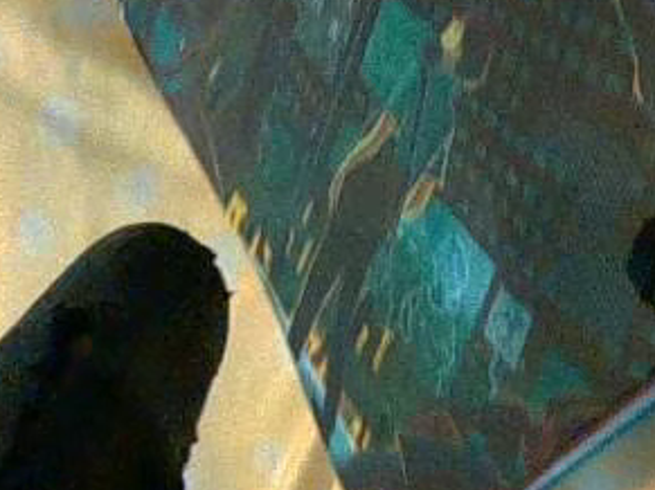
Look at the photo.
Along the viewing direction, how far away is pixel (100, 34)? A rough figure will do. 21 cm
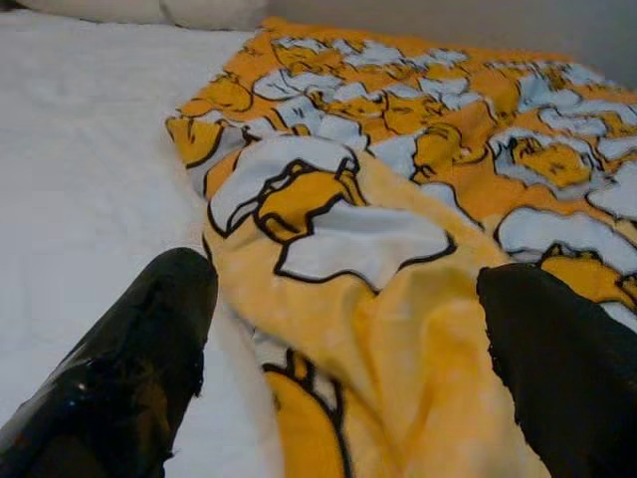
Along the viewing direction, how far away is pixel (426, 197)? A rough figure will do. 36 cm
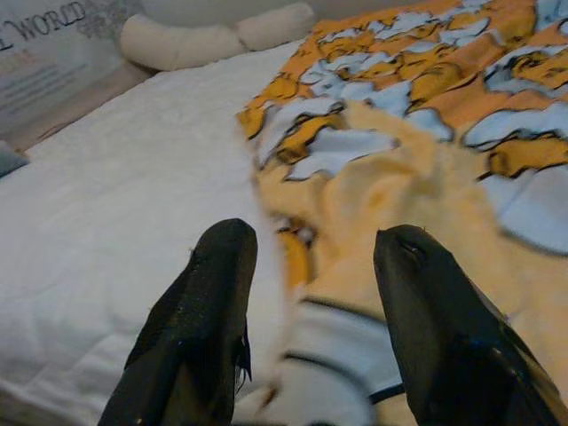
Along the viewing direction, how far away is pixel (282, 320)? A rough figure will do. 33 cm
